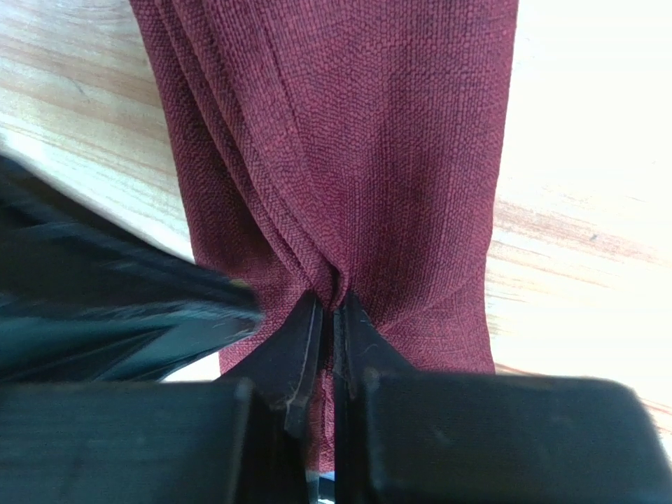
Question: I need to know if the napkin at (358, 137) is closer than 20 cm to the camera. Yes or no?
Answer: yes

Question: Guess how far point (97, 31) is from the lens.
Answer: roughly 12.3 cm

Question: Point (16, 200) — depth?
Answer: roughly 7.4 cm

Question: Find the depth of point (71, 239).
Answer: roughly 8.3 cm

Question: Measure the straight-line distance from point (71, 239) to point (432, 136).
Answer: roughly 8.6 cm

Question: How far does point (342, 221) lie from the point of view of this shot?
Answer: roughly 13.1 cm

